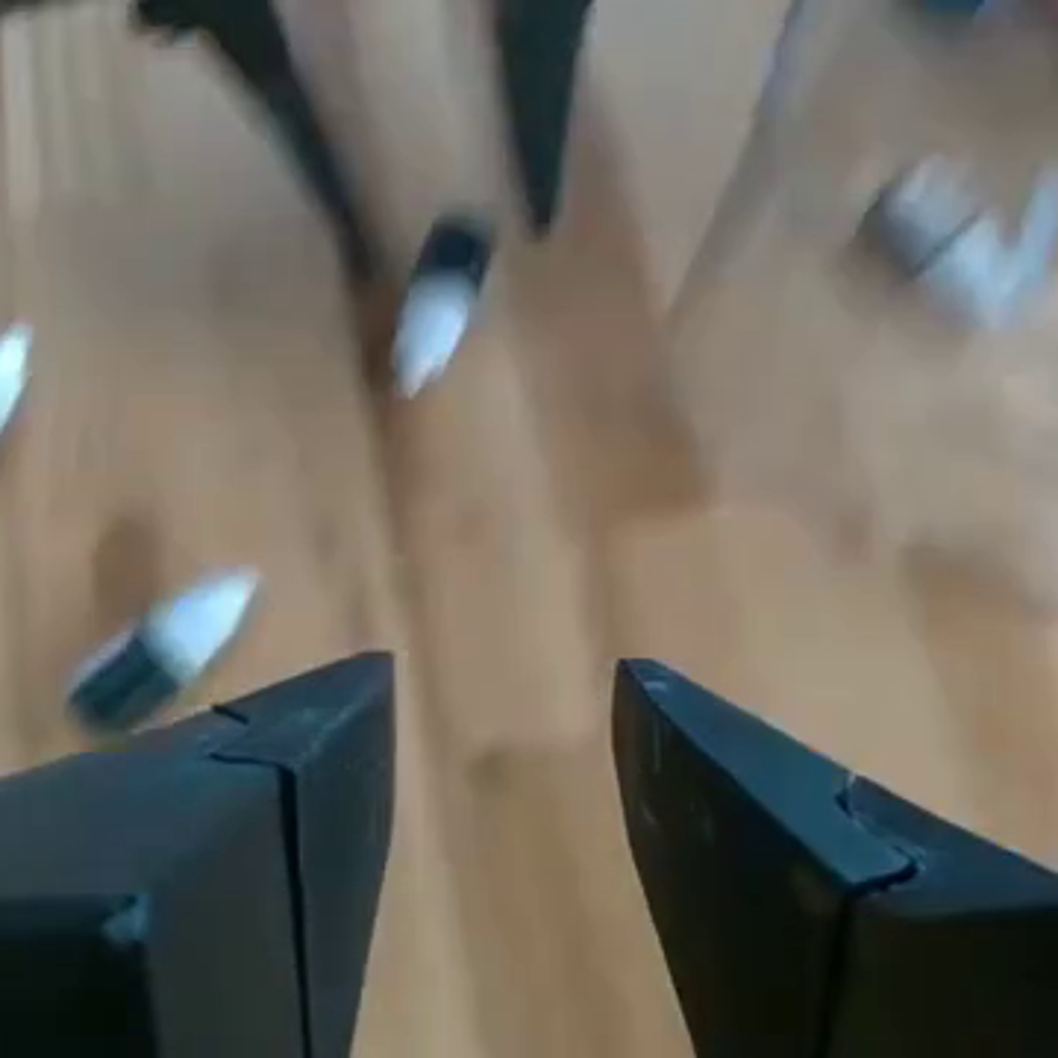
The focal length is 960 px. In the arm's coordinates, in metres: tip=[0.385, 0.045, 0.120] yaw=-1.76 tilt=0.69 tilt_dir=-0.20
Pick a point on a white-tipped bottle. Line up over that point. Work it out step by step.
White-tipped bottle: pixel (145, 665)
Spot straight below the gripper: (465, 783)
Gap right in the image ≈ -0.073 m
Gap up in the image ≈ 0.024 m
Image right, in the arm's axes = (cos(yaw), sin(yaw)) = (cos(-1.76), sin(-1.76)) = (-0.188, -0.982)
Image up, in the arm's axes = (-sin(yaw), cos(yaw)) = (0.982, -0.188)
Move = gap right · image right + gap up · image up = -0.073 · (-0.188, -0.982) + 0.024 · (0.982, -0.188) = (0.037, 0.067) m
Target = tip + move = (0.385, 0.045) + (0.037, 0.067) = (0.422, 0.112) m
Distance to move = √(0.037² + 0.067²) = 0.077 m
Lined up already (within 0.02 m)? 0.077 ≥ 0.02, so no
